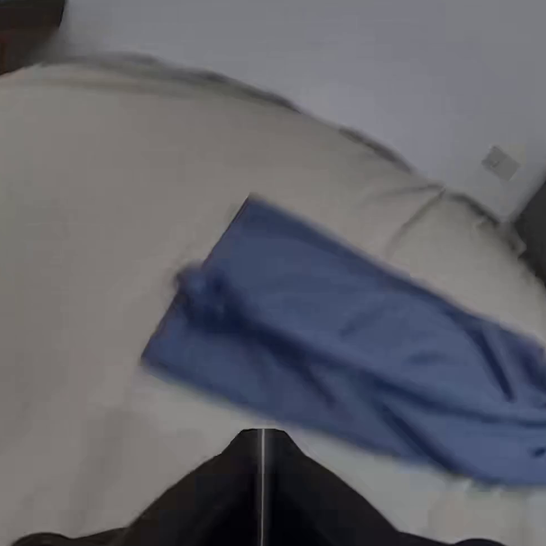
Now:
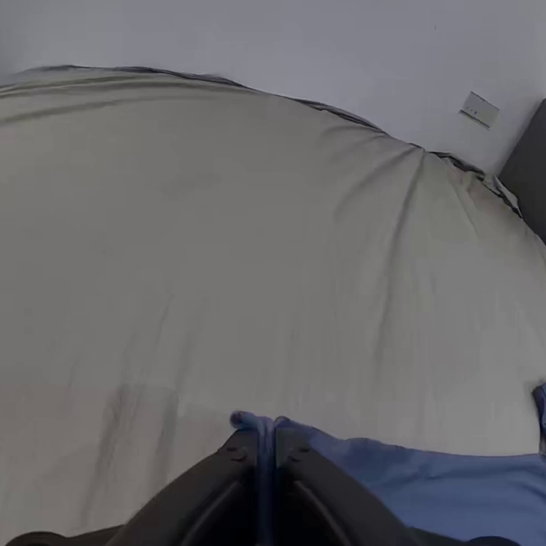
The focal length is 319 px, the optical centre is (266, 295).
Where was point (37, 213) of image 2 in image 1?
[141, 143]
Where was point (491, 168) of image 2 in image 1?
[506, 217]
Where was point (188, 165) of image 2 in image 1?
[254, 147]
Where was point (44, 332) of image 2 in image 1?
[145, 205]
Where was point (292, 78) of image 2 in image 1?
[341, 108]
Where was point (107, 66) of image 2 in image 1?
[186, 65]
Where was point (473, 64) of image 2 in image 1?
[499, 120]
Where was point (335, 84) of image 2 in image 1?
[377, 120]
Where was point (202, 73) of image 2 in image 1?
[266, 89]
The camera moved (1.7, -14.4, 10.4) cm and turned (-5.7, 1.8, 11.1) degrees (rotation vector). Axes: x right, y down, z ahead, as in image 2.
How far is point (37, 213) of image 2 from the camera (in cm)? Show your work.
Same point in image 1: (141, 143)
Lens distortion: too large to triangulate
Depth by eye ~ 31.9 cm
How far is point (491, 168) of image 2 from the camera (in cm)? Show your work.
Same point in image 1: (506, 217)
Lens distortion: too large to triangulate
Depth by eye ~ 110.8 cm
